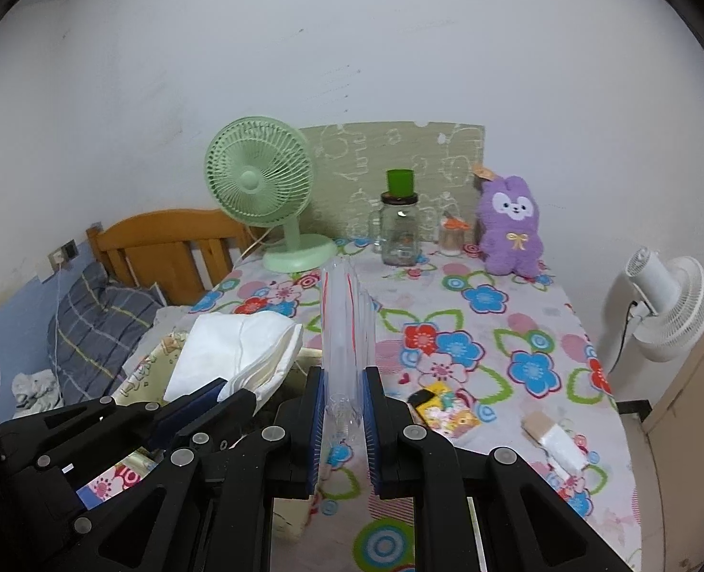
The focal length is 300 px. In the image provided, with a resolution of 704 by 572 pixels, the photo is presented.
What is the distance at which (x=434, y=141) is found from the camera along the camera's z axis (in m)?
0.573

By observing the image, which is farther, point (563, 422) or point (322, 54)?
point (322, 54)

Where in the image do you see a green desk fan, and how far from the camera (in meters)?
(267,198), 0.489 meters

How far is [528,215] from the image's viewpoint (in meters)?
0.503

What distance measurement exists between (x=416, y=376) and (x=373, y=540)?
0.202 m

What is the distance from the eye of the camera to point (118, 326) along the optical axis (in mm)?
747

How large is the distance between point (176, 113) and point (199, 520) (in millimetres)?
937

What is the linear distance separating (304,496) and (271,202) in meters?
0.495

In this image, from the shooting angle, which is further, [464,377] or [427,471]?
[464,377]

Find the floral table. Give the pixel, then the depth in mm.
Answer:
[487, 337], 388 mm

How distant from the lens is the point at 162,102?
61.7cm

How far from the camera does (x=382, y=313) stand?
0.457m

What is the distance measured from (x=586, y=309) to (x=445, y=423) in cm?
71.4

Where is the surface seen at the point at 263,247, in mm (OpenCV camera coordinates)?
(-230, -102, 742)

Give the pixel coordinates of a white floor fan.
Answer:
(668, 300)

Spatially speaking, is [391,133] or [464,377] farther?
[391,133]

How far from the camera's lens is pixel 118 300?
0.832 meters

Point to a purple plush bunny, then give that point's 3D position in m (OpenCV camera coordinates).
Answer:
(511, 232), at (0.307, -0.106, 0.504)

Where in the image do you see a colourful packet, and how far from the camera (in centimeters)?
(445,407), 27.2 centimeters

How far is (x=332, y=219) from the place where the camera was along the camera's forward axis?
0.725 metres

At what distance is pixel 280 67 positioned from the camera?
539mm

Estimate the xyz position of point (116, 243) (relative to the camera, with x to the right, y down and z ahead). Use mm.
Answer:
(-957, -192, 916)

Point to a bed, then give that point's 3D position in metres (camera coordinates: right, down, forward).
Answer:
(95, 319), at (-0.932, 0.106, 0.765)
